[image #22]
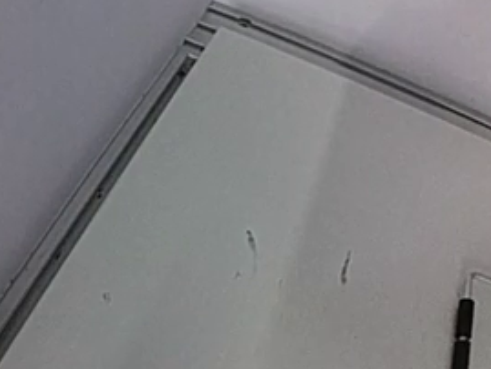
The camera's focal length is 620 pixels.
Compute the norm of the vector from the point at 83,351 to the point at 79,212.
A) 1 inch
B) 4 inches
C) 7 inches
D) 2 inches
B)
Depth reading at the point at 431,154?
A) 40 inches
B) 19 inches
B)
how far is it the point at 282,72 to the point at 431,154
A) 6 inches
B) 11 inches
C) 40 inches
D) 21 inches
A)
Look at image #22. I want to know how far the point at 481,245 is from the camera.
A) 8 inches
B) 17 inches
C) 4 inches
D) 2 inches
B)
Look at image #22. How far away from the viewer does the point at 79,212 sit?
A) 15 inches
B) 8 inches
A)
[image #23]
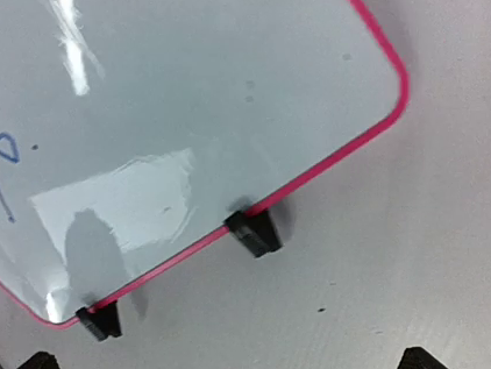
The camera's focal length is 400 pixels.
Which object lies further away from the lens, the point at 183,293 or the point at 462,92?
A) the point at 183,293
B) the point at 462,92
A)
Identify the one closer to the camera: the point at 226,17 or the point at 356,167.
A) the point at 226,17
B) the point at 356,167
A)
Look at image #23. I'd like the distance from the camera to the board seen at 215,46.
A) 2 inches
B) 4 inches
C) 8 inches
C)
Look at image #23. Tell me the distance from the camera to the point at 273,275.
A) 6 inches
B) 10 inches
B)
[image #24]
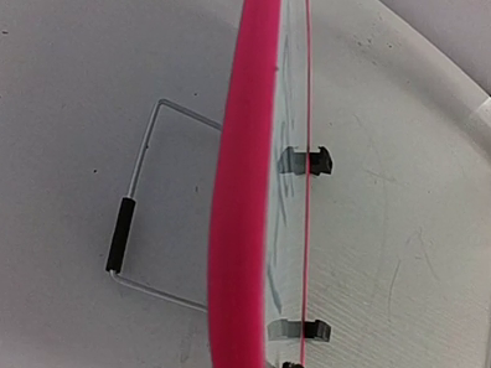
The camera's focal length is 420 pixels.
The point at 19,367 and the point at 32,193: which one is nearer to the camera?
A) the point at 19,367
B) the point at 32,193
A)
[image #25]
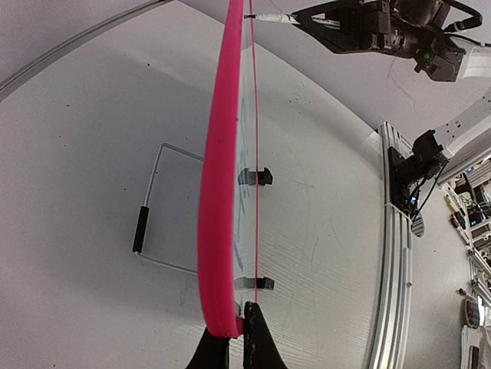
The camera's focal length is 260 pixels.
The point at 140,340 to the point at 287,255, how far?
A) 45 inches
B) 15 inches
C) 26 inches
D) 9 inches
D)
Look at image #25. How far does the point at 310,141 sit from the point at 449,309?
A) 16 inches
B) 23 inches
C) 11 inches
B)
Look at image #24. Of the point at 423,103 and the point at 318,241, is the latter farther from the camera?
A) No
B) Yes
A)
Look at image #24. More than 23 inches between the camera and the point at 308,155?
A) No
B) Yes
A)
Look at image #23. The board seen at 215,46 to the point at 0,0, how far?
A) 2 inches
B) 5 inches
B)
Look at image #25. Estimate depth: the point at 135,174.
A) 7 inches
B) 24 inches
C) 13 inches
C)
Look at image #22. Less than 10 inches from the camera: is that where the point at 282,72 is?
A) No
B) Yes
A)
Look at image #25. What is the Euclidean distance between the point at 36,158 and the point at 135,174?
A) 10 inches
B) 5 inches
B)
